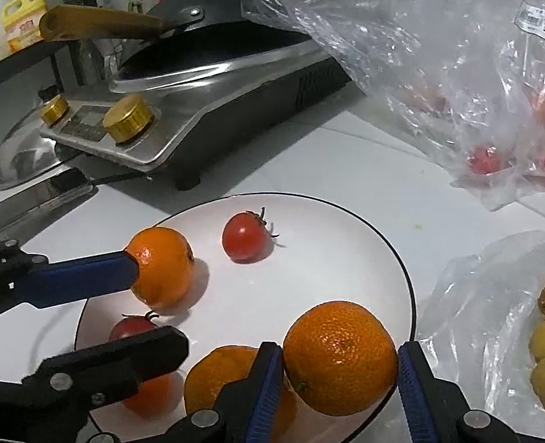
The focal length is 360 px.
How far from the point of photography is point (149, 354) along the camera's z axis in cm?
11.0

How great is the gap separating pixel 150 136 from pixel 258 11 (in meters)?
0.245

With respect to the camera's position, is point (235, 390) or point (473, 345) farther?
point (473, 345)

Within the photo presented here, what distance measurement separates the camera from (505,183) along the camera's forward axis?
0.815 feet

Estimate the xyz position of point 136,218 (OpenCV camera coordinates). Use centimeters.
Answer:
(-12.2, -0.5, 30.4)

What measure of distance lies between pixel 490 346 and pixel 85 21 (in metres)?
0.351

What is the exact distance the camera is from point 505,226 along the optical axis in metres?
0.225

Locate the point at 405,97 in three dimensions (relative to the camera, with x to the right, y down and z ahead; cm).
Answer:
(12.4, -12.4, 31.8)

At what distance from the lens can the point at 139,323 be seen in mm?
173

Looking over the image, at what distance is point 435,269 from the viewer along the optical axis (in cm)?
20.5

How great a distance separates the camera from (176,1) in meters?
0.432

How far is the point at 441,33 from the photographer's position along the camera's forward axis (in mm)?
243

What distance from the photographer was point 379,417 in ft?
0.456

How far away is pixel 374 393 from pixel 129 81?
384mm

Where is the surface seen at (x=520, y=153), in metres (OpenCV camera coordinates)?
(0.201, -0.062, 0.243)

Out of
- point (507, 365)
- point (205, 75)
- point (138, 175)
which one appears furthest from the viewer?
point (138, 175)

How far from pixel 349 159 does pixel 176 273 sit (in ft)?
0.658

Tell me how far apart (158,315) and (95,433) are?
81 mm

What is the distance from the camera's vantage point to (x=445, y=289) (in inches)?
6.18

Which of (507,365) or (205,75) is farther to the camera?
(205,75)

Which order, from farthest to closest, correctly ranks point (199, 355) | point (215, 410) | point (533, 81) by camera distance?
point (533, 81), point (199, 355), point (215, 410)

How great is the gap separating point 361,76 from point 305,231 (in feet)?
0.694
